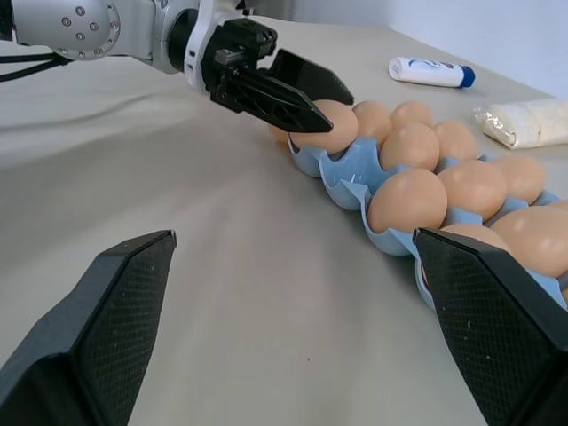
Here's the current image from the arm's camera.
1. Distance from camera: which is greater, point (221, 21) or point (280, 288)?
point (221, 21)
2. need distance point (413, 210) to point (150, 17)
22.7 cm
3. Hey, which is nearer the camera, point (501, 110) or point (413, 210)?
point (413, 210)
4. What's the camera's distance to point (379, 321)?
18.4 cm
